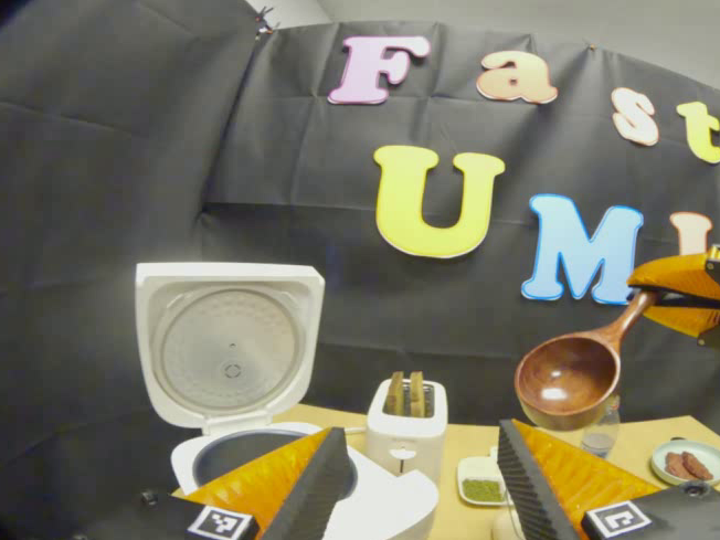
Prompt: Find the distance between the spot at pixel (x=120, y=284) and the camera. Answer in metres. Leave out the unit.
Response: 0.75

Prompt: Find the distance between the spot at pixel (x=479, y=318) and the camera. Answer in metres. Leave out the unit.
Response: 0.89

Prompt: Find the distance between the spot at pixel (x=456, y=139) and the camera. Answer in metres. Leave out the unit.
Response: 0.92

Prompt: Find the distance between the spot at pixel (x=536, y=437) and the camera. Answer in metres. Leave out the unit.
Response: 0.11

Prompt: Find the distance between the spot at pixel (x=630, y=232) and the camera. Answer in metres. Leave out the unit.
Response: 0.79

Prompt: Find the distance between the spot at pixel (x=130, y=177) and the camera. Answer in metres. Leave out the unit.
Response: 0.74

